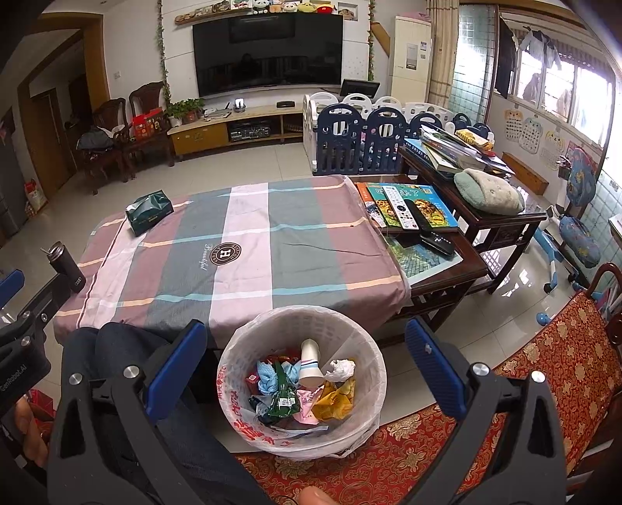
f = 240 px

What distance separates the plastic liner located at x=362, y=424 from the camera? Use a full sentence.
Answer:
The photo places the plastic liner located at x=362, y=424 at a depth of 292 millimetres.
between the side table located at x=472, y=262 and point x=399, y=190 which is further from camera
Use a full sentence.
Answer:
Measured from the camera, the farther of the side table located at x=472, y=262 and point x=399, y=190 is point x=399, y=190.
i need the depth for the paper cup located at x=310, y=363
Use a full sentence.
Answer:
By my estimate, the paper cup located at x=310, y=363 is 446 millimetres from the camera.
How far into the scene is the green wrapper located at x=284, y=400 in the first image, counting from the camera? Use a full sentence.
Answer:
The green wrapper located at x=284, y=400 in the first image has a depth from the camera of 375 millimetres.
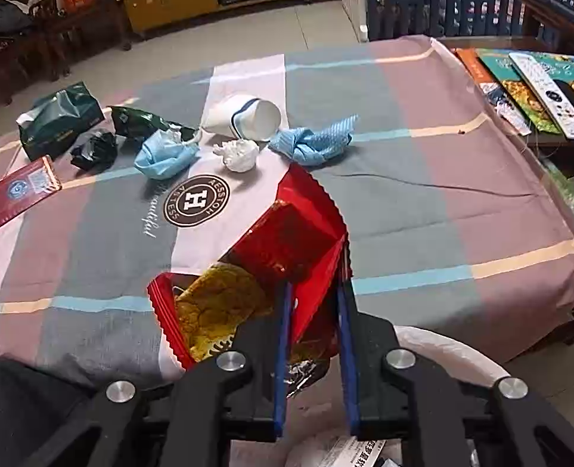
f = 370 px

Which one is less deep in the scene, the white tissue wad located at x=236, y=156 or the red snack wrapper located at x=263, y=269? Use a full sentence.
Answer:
Out of the white tissue wad located at x=236, y=156 and the red snack wrapper located at x=263, y=269, closest to the camera is the red snack wrapper.
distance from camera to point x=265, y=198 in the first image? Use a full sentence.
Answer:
From where the picture was taken, point x=265, y=198 in the first image is about 750 millimetres away.
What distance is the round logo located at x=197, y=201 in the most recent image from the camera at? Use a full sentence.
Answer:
The range from the camera to the round logo located at x=197, y=201 in the most recent image is 419 millimetres.
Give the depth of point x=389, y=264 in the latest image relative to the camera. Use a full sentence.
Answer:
The photo places point x=389, y=264 in the latest image at a depth of 326 millimetres.
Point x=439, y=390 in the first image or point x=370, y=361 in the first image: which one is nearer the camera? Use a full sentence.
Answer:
Between point x=370, y=361 in the first image and point x=439, y=390 in the first image, the nearer to the camera turns out to be point x=439, y=390 in the first image.
